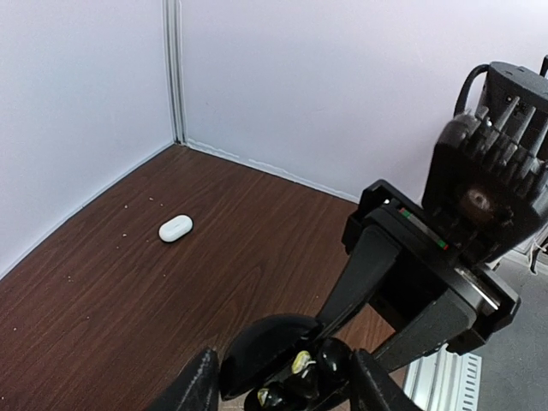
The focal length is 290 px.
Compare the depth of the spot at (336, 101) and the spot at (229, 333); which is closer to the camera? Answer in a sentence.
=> Comparing the spot at (336, 101) with the spot at (229, 333), the nearer to the camera is the spot at (229, 333).
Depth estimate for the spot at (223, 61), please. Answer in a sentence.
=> From the viewpoint of this photo, the spot at (223, 61) is 24.5in away.
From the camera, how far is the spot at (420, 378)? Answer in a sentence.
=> The distance from the camera to the spot at (420, 378) is 13.2in.
